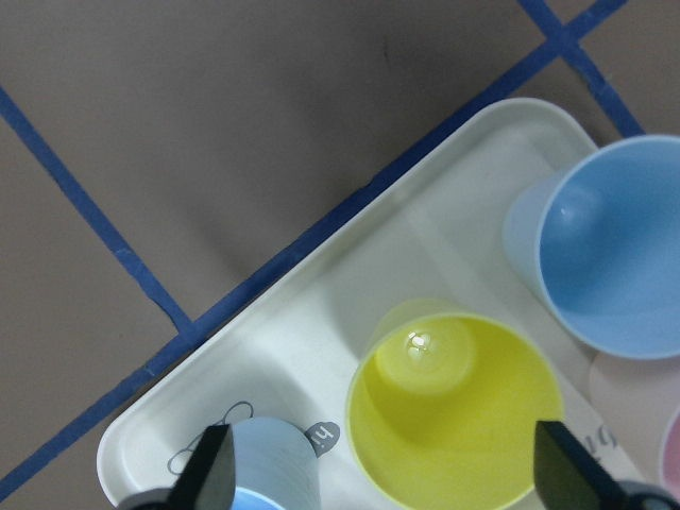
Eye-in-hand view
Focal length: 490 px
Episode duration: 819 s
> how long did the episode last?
The episode lasted 819 s.
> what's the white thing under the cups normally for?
Holding or carrying items
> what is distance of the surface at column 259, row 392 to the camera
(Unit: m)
about 0.25 meters
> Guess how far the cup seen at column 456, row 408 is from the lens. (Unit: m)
about 0.22 meters
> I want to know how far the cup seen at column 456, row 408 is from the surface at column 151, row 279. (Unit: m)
about 0.16 meters
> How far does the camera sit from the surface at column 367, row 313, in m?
about 0.24 meters
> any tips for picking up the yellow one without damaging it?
Grip gently, don't squash the rim
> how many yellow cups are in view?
There is one yellow cup.
